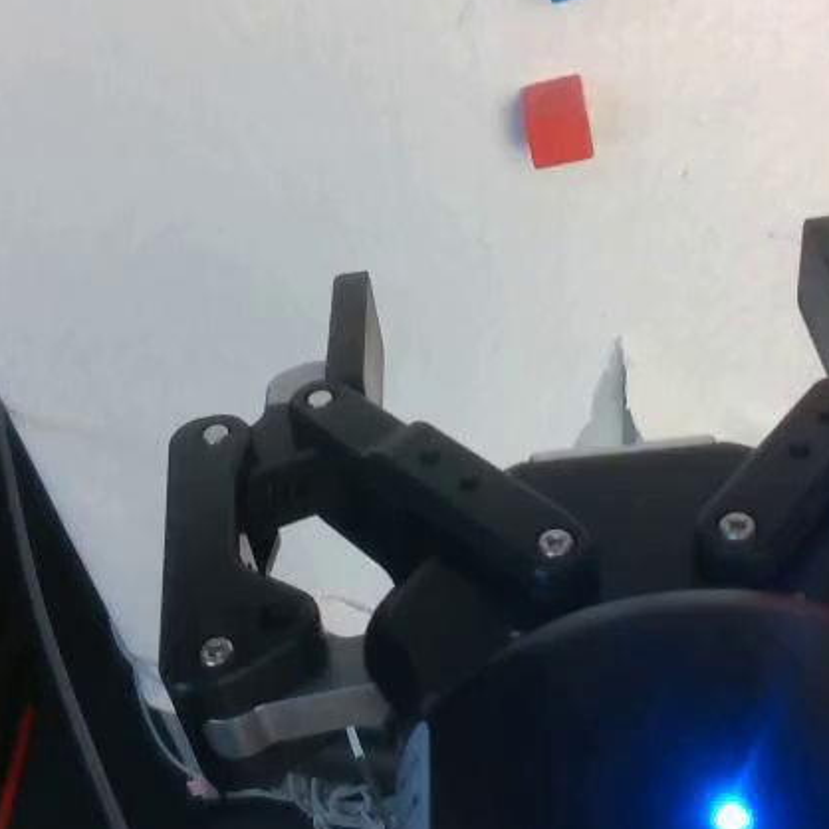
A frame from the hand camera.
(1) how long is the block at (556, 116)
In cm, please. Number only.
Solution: 4.0
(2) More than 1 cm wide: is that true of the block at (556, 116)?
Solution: Yes
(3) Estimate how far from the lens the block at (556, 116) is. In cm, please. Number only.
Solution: 56.2
